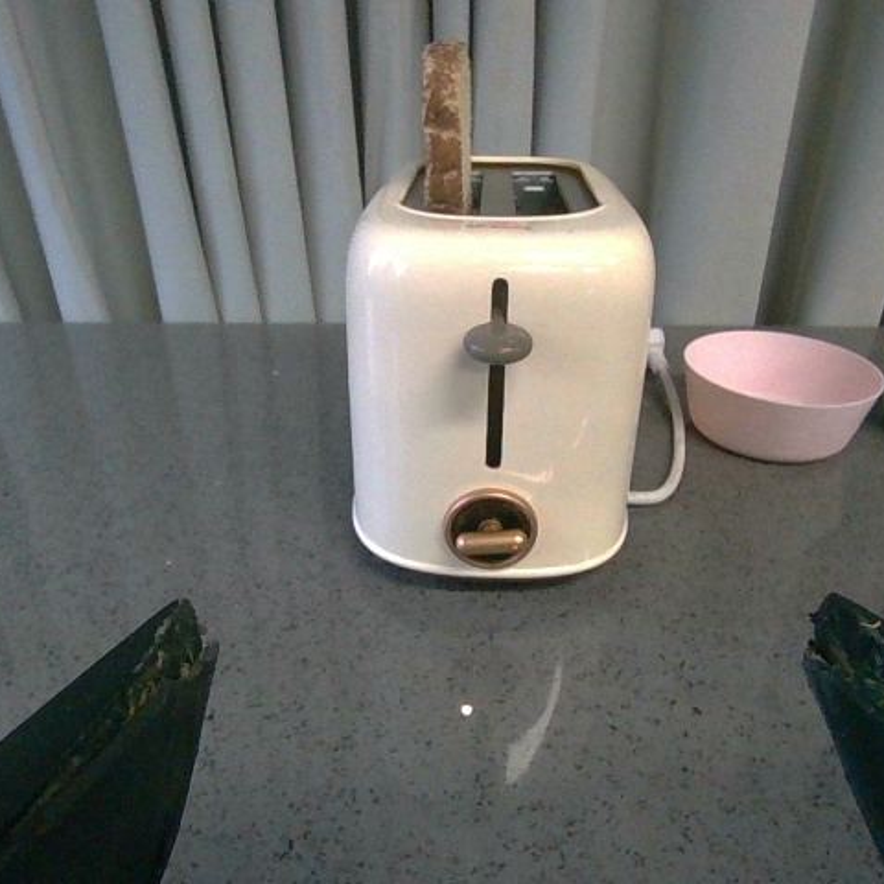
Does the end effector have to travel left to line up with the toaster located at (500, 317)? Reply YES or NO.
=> NO
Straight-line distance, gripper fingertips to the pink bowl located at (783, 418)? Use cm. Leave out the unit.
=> 37.1
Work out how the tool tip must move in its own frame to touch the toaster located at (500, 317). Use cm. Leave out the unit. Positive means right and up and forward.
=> 1.7, -2.2, 18.0
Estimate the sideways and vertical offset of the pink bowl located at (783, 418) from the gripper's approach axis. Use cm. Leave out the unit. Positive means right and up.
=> 19.3, -12.2
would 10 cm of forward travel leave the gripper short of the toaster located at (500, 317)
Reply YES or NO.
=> YES
